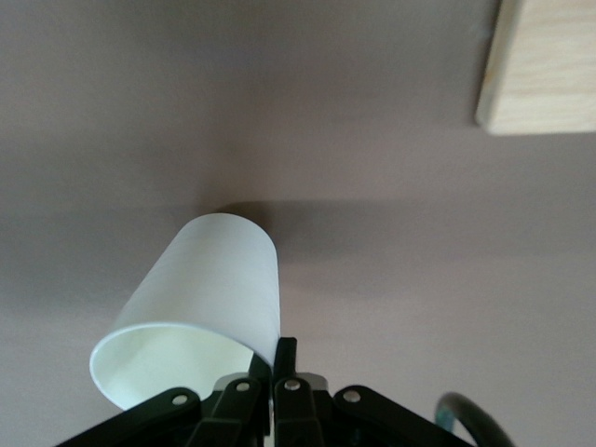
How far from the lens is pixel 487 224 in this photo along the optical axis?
19.8cm

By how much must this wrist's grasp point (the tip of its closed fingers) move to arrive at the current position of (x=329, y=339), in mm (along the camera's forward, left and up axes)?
(100, -32, -24)

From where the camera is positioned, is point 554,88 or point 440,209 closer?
point 554,88

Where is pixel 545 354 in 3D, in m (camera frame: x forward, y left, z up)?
(0.268, -0.184, -0.097)

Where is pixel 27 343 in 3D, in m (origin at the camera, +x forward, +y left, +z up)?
(0.278, 0.213, -0.092)

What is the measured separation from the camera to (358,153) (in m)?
0.175

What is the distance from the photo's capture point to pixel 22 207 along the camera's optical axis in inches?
7.88

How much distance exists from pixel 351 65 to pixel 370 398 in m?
0.127

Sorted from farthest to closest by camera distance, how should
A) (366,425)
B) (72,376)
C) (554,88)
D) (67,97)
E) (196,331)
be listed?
(72,376) > (196,331) > (67,97) > (554,88) > (366,425)

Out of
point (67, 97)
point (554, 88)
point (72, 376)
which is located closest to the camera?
point (554, 88)

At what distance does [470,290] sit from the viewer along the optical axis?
22.9 cm

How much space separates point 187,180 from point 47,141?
0.069 metres

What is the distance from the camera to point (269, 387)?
0.419 feet

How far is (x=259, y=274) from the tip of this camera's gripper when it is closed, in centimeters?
3.8

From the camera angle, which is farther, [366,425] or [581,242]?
[581,242]

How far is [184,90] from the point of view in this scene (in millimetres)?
160

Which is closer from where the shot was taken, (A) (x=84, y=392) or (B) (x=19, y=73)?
(B) (x=19, y=73)

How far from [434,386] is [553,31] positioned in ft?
0.874

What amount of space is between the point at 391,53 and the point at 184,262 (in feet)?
0.403

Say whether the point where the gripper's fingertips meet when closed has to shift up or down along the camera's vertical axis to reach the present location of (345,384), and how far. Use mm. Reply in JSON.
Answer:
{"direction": "down", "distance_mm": 73}

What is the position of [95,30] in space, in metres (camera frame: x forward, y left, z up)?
(0.146, 0.084, 0.080)

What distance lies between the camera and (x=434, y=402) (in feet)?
1.031

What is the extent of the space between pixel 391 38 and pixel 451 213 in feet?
0.317

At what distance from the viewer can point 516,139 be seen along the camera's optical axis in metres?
0.168

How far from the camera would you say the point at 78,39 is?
14.8 cm

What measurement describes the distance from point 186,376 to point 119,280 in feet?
0.299

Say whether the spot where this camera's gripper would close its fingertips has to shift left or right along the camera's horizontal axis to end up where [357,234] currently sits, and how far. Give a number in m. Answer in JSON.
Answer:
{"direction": "right", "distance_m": 0.043}
